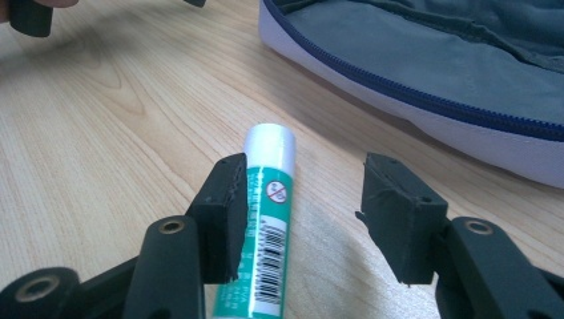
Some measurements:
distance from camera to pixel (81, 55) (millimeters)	240
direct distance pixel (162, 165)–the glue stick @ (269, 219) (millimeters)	81
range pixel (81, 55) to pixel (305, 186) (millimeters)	227
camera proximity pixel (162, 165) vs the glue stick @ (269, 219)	glue stick @ (269, 219)
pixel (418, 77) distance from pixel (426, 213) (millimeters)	129
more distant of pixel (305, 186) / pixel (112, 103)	pixel (112, 103)
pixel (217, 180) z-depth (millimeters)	82
